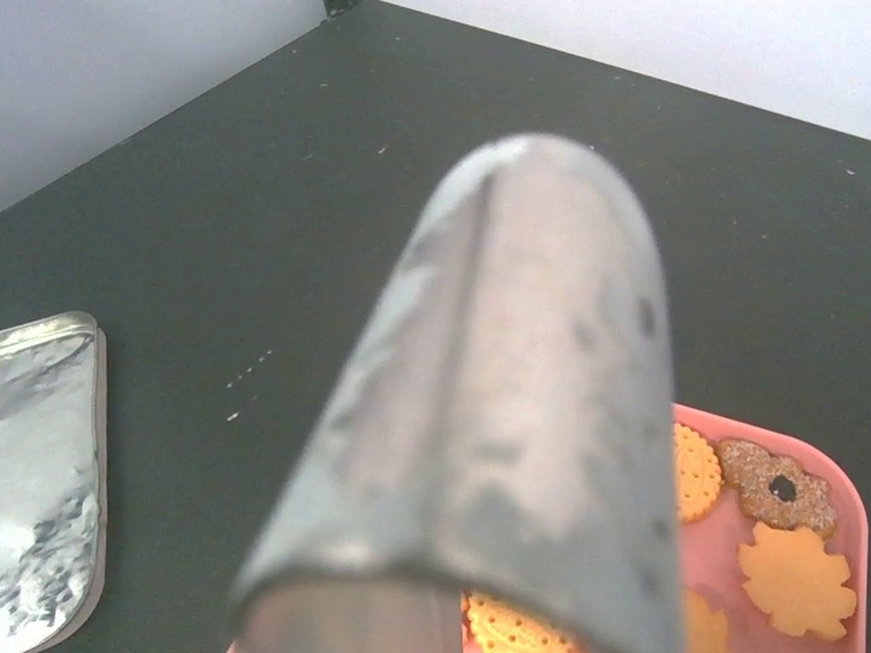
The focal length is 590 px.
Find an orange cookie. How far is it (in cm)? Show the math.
Position in the image: (700, 475)
Edge pixels: (697, 433), (701, 517)
Span in pixels = sqrt((701 - 697)^2 + (517 - 433)^2) = 84 px
Real span ≈ 3.7 cm
Depth = focal length * real span / span in pixels = 590 * 3.7 / 84 = 26.0 cm
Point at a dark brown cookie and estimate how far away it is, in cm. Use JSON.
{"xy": [784, 499], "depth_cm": 24.6}
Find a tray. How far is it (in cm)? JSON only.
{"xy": [19, 377], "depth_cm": 31.8}
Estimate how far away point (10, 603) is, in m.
0.244
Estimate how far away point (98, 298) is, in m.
0.357
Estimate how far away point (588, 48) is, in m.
0.525
